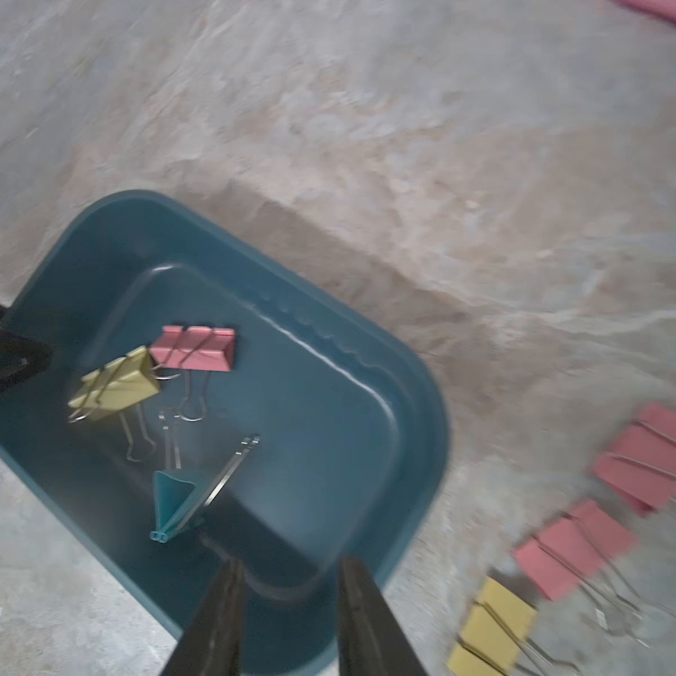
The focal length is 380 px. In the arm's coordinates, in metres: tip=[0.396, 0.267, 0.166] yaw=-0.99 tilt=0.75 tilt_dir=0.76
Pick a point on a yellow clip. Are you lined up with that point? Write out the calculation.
Yellow clip: pixel (116, 386)
Spot straight below the gripper: (329, 514)
Offset right in the image ≈ -0.134 m
Offset up in the image ≈ 0.071 m
Image right, in the arm's axes = (cos(yaw), sin(yaw)) = (cos(-0.99), sin(-0.99)) = (0.549, -0.836)
Image up, in the arm's axes = (-sin(yaw), cos(yaw)) = (0.836, 0.549)
Move = offset right × image right + offset up × image up = -0.134 × (0.549, -0.836) + 0.071 × (0.836, 0.549) = (-0.014, 0.151) m
New position = tip + move = (0.396, 0.267) + (-0.014, 0.151) = (0.382, 0.418) m
Distance to move = √((-0.014)² + 0.151²) = 0.152 m
Lined up (within 0.02 m)? 0.152 ≥ 0.02, so no
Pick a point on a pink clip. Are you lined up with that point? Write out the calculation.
Pink clip: pixel (556, 581)
Spot straight below the gripper: (329, 514)
Offset right in the image ≈ 0.115 m
Offset up in the image ≈ -0.024 m
Image right, in the arm's axes = (cos(yaw), sin(yaw)) = (cos(-0.99), sin(-0.99)) = (0.549, -0.836)
Image up, in the arm's axes = (-sin(yaw), cos(yaw)) = (0.836, 0.549)
Move = offset right × image right + offset up × image up = 0.115 × (0.549, -0.836) + (-0.024) × (0.836, 0.549) = (0.043, -0.109) m
New position = tip + move = (0.396, 0.267) + (0.043, -0.109) = (0.439, 0.158) m
Distance to move = √(0.043² + (-0.109)²) = 0.117 m
Lined up (within 0.02 m)? 0.117 ≥ 0.02, so no
